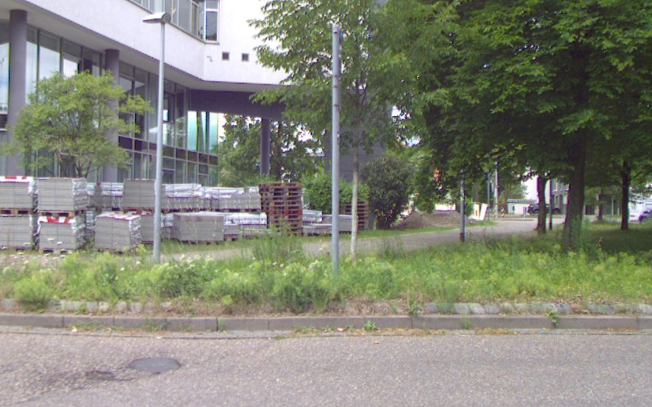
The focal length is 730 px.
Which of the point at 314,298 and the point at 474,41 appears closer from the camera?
the point at 314,298

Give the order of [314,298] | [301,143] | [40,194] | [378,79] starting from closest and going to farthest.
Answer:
[314,298], [378,79], [40,194], [301,143]

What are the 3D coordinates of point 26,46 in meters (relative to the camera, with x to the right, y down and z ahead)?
(-8.61, -4.39, 19.85)

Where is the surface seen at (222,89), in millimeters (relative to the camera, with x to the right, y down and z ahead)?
(-4795, -5112, 33613)

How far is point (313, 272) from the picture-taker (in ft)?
28.0

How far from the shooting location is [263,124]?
132 ft

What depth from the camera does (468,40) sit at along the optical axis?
13.0m

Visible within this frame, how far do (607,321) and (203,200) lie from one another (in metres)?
16.4

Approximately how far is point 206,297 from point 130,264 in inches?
100

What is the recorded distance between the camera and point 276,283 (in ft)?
25.2

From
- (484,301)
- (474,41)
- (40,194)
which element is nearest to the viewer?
(484,301)

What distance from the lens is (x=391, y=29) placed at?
36.7 feet

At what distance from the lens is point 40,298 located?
700 centimetres

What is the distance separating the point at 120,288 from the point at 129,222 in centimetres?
842

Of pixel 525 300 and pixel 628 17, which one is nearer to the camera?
pixel 525 300

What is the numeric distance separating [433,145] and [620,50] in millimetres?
4060

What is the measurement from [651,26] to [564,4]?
1428mm

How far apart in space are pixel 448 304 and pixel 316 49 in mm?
4636

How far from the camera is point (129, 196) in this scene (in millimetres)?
17494

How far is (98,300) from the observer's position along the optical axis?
23.4 ft

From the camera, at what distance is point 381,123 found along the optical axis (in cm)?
1232

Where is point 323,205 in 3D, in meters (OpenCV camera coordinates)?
(-0.15, 0.07, 27.24)

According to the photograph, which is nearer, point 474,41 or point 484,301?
point 484,301
